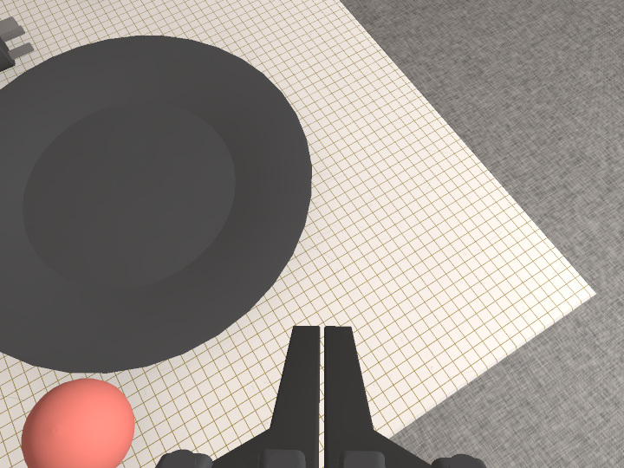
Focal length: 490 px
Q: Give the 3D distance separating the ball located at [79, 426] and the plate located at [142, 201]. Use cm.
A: 16.2 cm.
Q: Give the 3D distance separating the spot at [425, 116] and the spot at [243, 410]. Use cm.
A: 25.6 cm.
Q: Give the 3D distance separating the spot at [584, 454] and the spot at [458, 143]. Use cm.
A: 86.8 cm.
